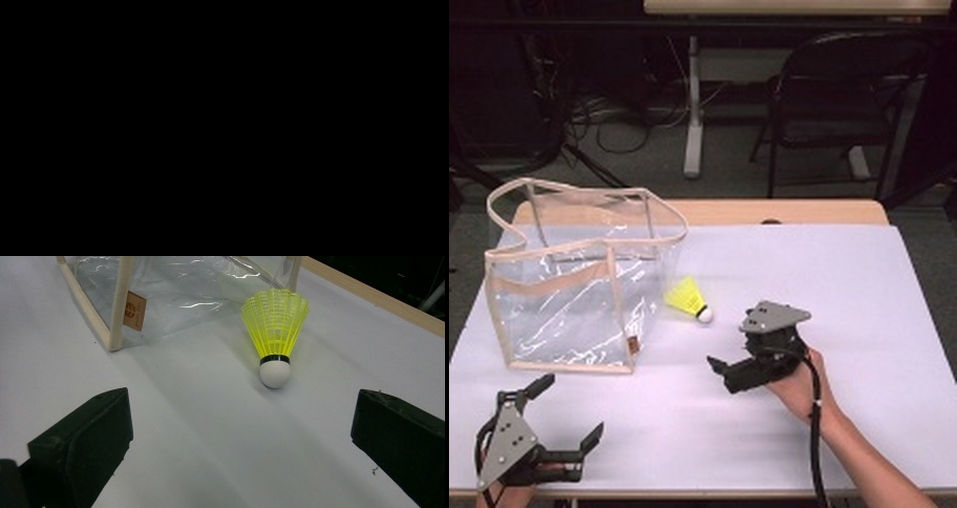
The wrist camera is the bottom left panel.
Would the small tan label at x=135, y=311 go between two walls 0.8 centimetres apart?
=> No.
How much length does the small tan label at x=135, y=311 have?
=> 2.9 centimetres.
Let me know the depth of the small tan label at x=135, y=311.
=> 19.9 centimetres.
